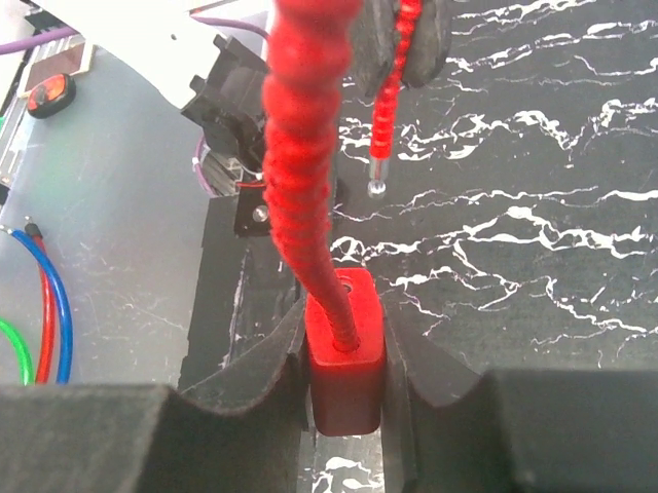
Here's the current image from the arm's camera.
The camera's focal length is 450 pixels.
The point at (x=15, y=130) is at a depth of 76 centimeters.
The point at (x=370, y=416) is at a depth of 11 centimeters.
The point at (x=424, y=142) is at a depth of 47 centimeters.
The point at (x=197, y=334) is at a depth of 47 centimeters.
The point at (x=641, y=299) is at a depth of 34 centimeters.
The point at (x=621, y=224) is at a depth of 36 centimeters.
